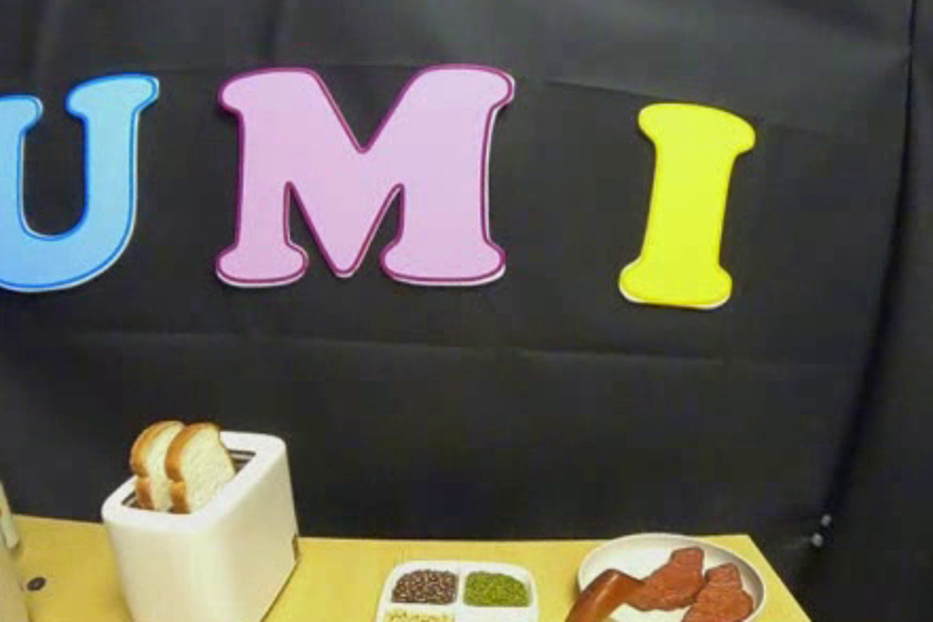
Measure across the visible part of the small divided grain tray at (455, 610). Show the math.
Physical size ≈ 16.6 cm
Edges: (375, 614), (540, 614)
Size in the image = 540 − 375 = 165 px
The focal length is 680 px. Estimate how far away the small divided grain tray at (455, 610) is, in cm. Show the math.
Depth = focal length × physical size / size in the image = 680 × 16.6 / 165 = 68.4 cm
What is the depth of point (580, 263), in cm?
84.2
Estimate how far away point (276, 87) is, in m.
0.71
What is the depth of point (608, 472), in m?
0.94
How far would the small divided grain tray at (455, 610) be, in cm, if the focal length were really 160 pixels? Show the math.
Depth = focal length × physical size / size in the image = 160 × 16.6 / 165 = 16.1 cm
